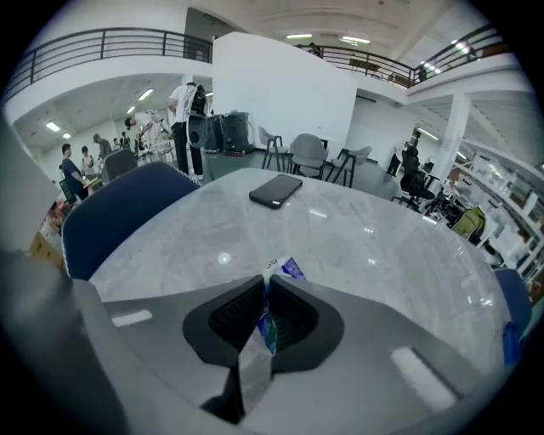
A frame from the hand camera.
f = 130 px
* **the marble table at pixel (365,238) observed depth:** 201 millimetres
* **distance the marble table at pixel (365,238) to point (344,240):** 50 millimetres
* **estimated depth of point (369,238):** 201 millimetres
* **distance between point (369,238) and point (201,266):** 278 millimetres
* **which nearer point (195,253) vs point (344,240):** point (195,253)
